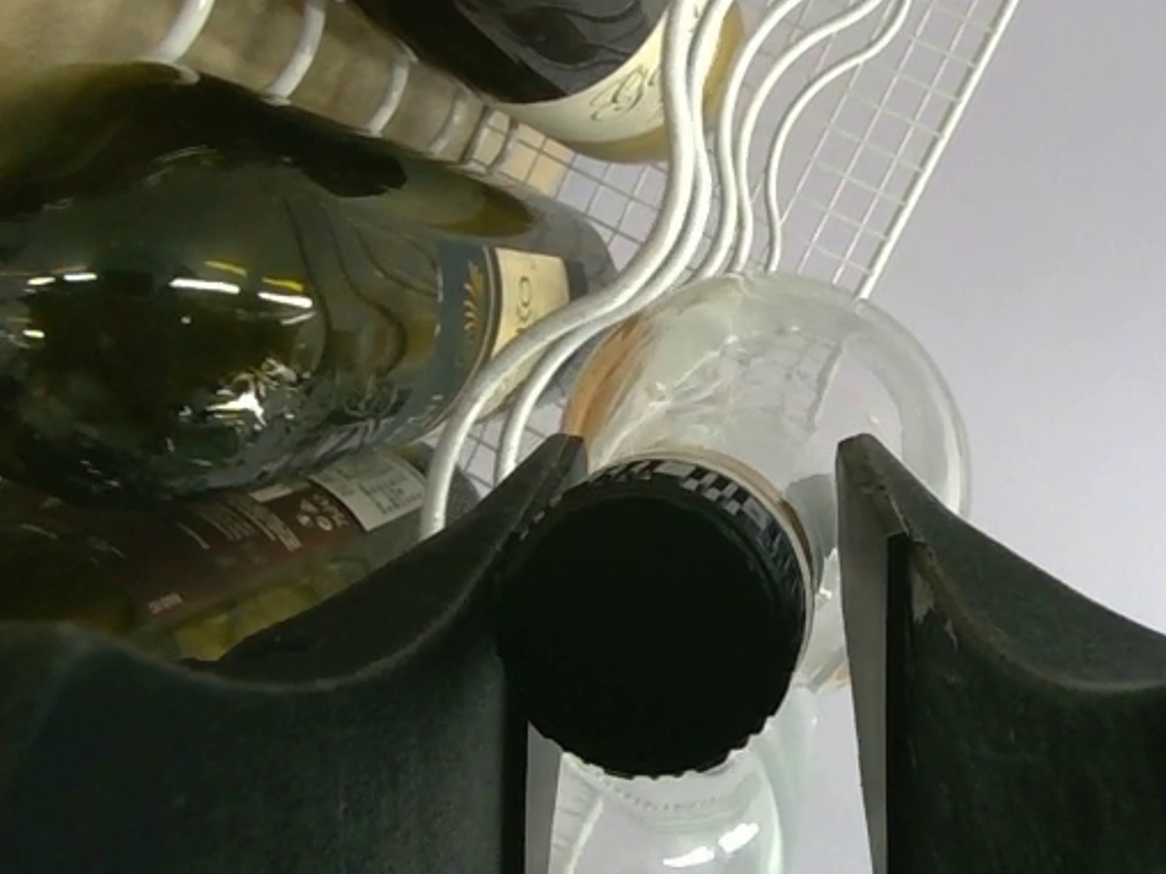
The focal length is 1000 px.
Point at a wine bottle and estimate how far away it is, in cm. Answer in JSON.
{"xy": [203, 299], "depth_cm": 14.8}
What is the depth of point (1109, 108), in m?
0.498
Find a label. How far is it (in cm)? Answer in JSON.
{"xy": [616, 113], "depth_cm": 25.6}
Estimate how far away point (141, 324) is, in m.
0.142
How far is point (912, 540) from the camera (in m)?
0.098
